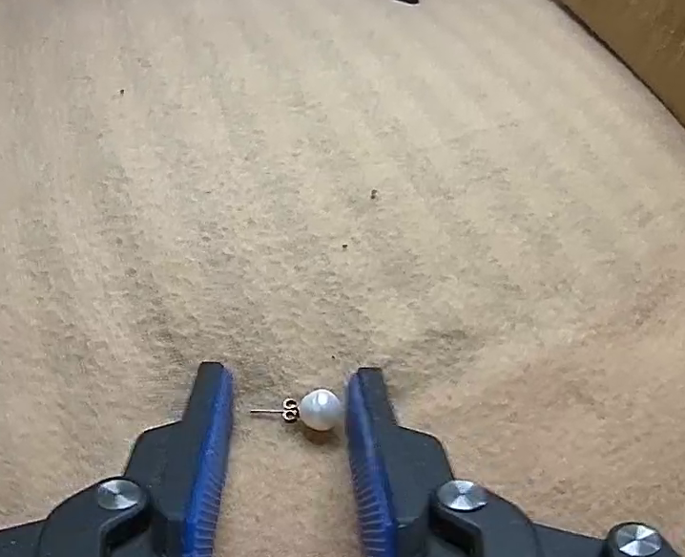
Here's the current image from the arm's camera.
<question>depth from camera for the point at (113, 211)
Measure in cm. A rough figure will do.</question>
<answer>14 cm</answer>
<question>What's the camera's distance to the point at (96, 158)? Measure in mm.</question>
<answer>154 mm</answer>
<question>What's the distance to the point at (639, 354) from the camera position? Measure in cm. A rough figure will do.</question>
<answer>14 cm</answer>
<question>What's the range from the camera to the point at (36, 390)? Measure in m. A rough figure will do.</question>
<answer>0.11 m</answer>
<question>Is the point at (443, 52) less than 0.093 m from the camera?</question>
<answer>No</answer>
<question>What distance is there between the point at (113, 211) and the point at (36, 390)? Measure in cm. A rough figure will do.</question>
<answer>5 cm</answer>
